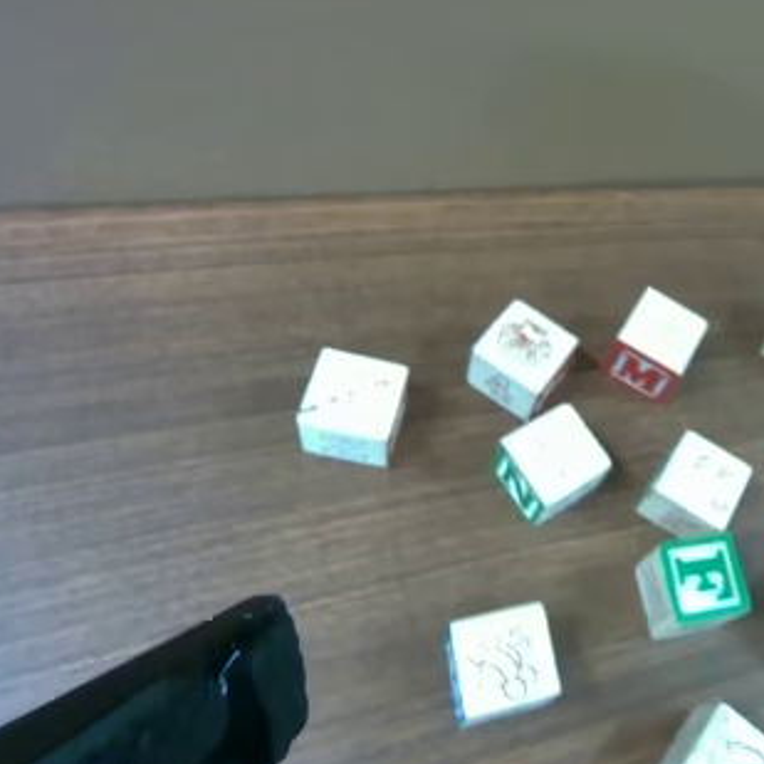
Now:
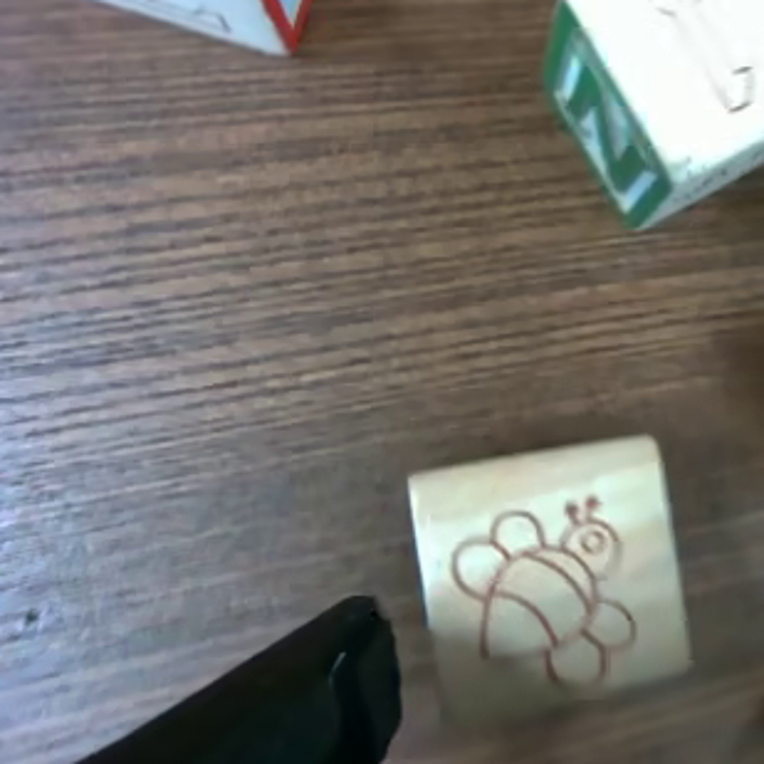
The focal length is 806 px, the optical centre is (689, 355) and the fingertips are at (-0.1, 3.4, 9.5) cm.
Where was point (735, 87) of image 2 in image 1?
[567, 468]
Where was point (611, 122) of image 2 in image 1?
[520, 483]
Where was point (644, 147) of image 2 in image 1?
[533, 492]
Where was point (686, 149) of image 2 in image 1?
[549, 492]
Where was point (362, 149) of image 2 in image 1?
[416, 502]
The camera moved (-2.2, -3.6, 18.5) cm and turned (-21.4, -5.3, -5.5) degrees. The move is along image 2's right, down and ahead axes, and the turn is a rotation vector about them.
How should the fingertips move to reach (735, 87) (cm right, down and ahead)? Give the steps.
Same point in image 1: (567, 468)
Lens distortion: small
With the camera's turn undone = (567, 468) rotated by (21.4, 5.3, 5.5) degrees = (646, 154)
Shift in x = 646 - 735 = -89 px
Pixels from centre = 646 - 689 = -43 px
Depth = (focal length * move right - pixels from centre * move ahead) / shift = (806 * (-2.2) - (-43) * 18.5) / (-89) = (-1773.2 - (-795.5)) / (-89) = -977.7 / (-89) = 11.0 cm
Right of the camera = (x - centre x) * depth / focal length = (735 - 689) * 11.0 / 806 = 0.6 cm
Down from the camera = (y - centre y) * depth / focal length = (87 - 355) * 11.0 / 806 = -3.7 cm
From the fingertips = (right, down, depth) - fingertips = (0.6, -3.7, 11.0) - (-0.1, 3.4, 9.5) = (0.7, -7.1, 1.5) cm
Between the fingers? no
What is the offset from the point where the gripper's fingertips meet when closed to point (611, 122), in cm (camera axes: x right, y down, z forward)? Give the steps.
Same point in image 1: (520, 483)
Lens distortion: too large to triangulate
Depth ≈ 11.7 cm
Right of the camera = (x - centre x) * depth / focal length = (611 - 689) * 11.7 / 806 = -1.1 cm
Down from the camera = (y - centre y) * depth / focal length = (122 - 355) * 11.7 / 806 = -3.4 cm
From the fingertips = (right, down, depth) - fingertips = (-1.1, -3.4, 11.7) - (-0.1, 3.4, 9.5) = (-1.0, -6.8, 2.2) cm
Between the fingers? no
